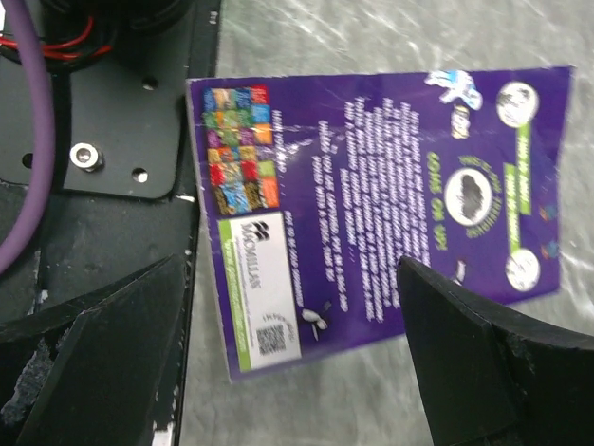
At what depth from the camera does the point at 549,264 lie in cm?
21.4

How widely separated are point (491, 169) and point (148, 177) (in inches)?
6.78

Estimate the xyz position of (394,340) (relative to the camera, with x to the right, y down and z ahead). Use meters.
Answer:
(0.054, 0.065, 0.206)

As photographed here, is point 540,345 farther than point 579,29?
No

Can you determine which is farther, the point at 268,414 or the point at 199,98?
the point at 268,414

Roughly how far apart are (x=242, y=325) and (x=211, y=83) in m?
0.102

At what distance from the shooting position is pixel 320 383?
0.635 feet

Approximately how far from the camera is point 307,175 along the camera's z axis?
0.167 m

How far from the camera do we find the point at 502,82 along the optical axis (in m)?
0.191

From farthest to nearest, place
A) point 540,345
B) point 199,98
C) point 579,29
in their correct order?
1. point 579,29
2. point 199,98
3. point 540,345

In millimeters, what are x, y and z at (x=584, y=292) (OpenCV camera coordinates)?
(196, 48, 249)

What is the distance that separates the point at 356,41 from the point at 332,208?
0.096 meters

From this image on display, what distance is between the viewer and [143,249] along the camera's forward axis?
167mm

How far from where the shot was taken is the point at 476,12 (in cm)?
22.2

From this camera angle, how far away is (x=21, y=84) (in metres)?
0.146

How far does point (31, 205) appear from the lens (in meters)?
0.143

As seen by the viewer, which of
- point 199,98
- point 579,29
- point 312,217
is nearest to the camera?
point 199,98

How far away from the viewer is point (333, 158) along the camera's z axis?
17.0cm

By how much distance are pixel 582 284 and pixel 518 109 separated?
0.451 ft

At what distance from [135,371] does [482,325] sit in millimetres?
95

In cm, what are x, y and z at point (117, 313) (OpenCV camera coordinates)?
(-4.8, 2.4, 9.9)

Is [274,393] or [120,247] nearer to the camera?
[120,247]

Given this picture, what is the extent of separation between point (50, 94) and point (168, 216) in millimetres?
65
